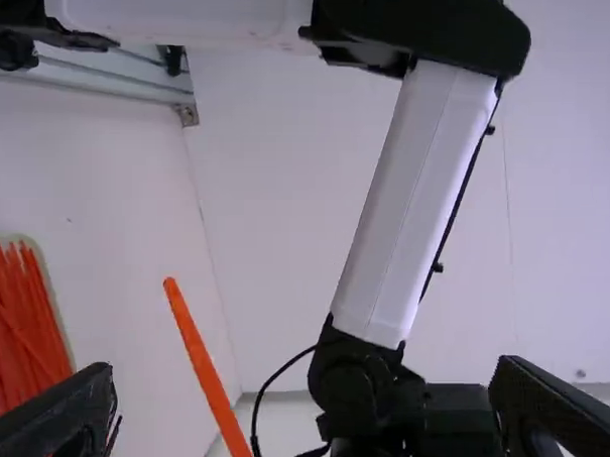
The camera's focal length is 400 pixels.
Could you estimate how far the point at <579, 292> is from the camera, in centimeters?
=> 73.9 cm.
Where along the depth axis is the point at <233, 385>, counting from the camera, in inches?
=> 35.2 in.
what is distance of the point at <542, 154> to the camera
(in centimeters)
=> 70.1 cm.
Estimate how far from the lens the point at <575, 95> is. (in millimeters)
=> 673 mm.
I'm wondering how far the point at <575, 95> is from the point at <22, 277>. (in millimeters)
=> 855 mm.
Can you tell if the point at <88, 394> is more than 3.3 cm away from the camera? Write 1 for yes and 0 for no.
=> 1
